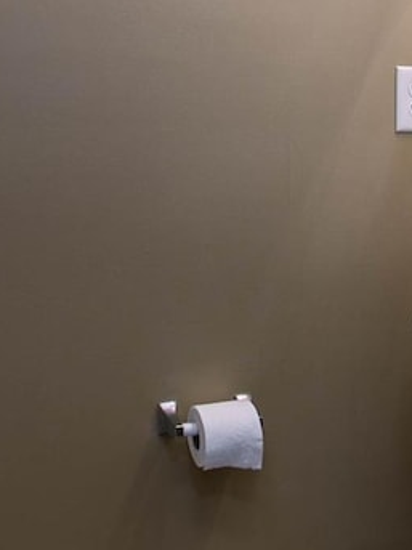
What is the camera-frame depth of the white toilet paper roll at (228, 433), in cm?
129.1
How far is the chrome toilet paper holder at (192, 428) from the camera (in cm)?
134.7
